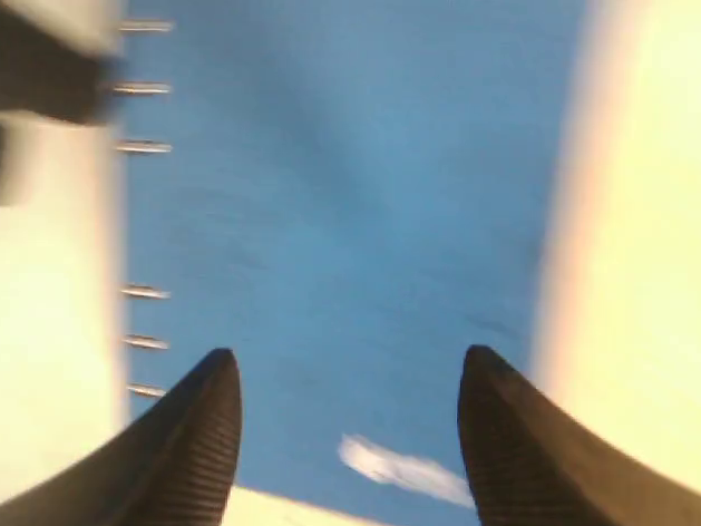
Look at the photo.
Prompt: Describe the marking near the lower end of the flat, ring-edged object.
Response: It has a blurry, elongated white marking.

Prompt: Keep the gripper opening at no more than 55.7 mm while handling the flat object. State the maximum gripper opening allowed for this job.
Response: The maximum gripper opening allowed is 55.7 mm.

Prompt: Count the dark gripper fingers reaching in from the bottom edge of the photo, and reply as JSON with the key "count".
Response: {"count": 2}

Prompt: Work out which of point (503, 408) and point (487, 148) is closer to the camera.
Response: point (503, 408)

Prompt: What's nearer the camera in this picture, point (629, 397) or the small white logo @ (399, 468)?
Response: point (629, 397)

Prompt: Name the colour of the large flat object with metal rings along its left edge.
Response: The large flat object is blue.

